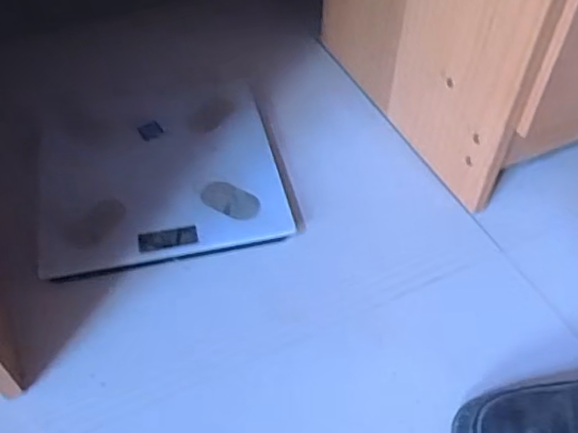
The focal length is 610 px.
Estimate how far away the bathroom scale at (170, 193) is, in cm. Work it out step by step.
Opposite edges: (38, 201), (281, 159)
Real size ≈ 27.8 cm
Size in the image = √((281 - 38)² + (201 - 159)²) = 247 px
Depth = focal length × real size / size in the image = 610 × 27.8 / 247 = 68.7 cm
